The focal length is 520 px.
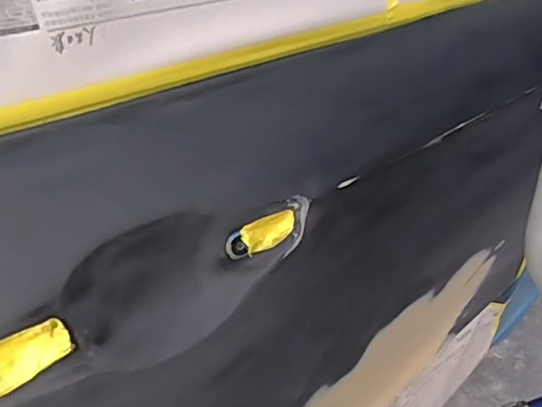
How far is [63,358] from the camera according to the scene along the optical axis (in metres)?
0.317

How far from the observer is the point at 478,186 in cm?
58.2

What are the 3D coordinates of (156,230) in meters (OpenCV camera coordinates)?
(-0.074, 0.020, 0.351)

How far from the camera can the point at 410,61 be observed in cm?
49.0

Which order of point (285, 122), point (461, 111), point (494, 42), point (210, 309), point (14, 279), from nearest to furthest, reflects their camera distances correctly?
1. point (14, 279)
2. point (210, 309)
3. point (285, 122)
4. point (461, 111)
5. point (494, 42)

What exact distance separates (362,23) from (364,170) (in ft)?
0.409

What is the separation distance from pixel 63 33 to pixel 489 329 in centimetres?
115.6

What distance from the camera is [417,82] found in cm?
49.0

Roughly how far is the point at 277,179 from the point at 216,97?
0.072 metres

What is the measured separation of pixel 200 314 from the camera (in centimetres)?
37.2

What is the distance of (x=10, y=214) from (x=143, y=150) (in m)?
0.088

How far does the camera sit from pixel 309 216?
412mm

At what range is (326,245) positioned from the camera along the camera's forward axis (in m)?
0.437

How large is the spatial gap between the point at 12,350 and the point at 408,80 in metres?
0.384

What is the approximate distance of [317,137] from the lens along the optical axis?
42.5cm

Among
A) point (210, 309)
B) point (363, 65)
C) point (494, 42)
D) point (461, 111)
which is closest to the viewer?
point (210, 309)

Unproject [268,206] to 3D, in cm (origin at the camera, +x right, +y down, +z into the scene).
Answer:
(-0.1, 0.4, 38.9)

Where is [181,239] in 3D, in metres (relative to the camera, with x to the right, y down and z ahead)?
(-0.060, 0.026, 0.361)

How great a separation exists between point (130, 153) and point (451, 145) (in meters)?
0.315

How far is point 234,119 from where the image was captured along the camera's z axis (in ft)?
1.287

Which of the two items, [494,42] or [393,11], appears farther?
[494,42]

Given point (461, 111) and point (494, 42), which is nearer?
point (461, 111)

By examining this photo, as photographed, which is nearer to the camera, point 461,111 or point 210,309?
point 210,309
